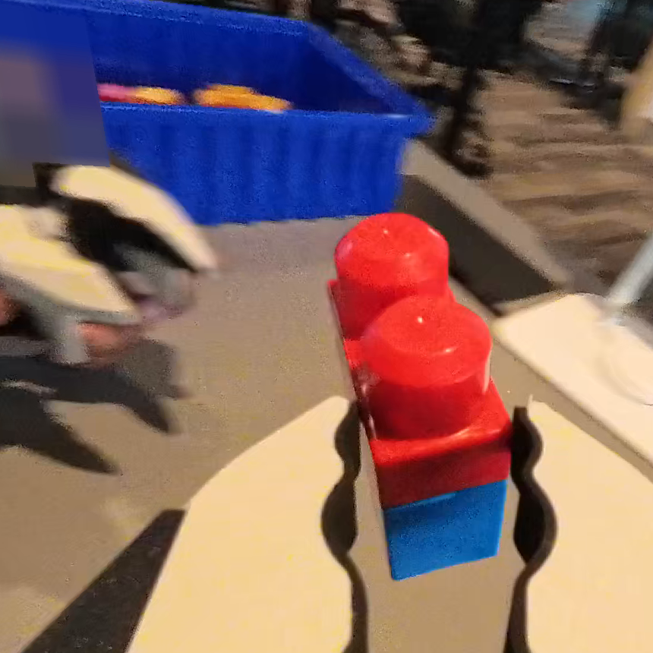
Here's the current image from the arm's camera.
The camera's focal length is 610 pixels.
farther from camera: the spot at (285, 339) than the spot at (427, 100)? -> no
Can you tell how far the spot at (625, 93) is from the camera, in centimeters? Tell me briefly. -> 446.4cm, roughly.
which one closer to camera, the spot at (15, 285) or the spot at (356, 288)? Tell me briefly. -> Looks like the spot at (356, 288).
